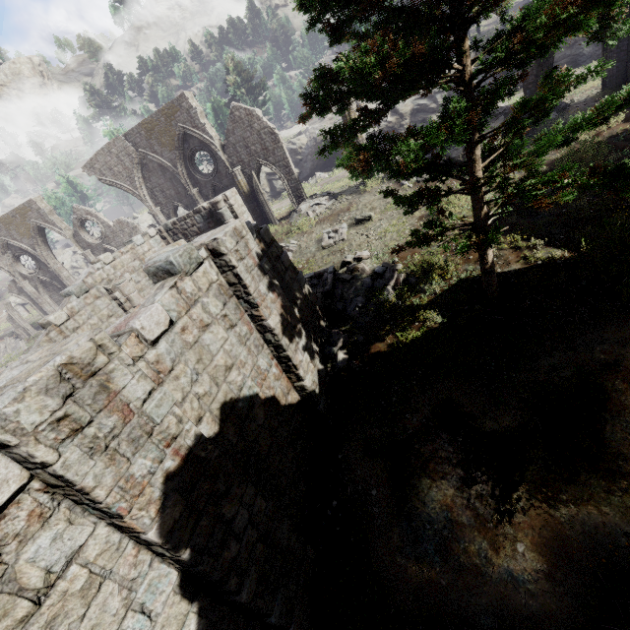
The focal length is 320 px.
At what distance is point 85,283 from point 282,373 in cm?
1092

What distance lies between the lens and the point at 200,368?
5.32m

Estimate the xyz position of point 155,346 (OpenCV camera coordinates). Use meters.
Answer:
(-2.34, 0.45, 4.61)

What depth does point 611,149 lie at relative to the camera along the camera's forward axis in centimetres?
1123

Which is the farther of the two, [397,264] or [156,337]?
[397,264]

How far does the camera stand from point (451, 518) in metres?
6.14

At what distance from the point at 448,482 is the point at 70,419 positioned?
22.1 ft

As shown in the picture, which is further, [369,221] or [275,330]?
[369,221]

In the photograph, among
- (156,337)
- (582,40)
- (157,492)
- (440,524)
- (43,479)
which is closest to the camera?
(43,479)

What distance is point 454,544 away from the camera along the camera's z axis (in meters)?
5.84

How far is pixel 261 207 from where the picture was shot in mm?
22859

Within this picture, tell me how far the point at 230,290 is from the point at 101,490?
4179mm

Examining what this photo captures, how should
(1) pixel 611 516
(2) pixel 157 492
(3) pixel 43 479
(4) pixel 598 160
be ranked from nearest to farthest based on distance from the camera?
(3) pixel 43 479 → (2) pixel 157 492 → (1) pixel 611 516 → (4) pixel 598 160

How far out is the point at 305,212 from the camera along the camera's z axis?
20.7 meters

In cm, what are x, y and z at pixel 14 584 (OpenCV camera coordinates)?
(-262, 234, 274)

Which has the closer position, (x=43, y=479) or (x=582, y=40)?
(x=43, y=479)

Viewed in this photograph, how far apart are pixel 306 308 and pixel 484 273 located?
209 inches

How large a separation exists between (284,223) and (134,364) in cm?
1919

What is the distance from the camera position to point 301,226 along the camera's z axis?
64.8 feet

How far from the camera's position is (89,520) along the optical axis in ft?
11.0

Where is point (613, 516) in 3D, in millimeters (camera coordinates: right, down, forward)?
(4853, 3270, 5117)

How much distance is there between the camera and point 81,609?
312 cm

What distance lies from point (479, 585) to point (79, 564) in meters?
5.93
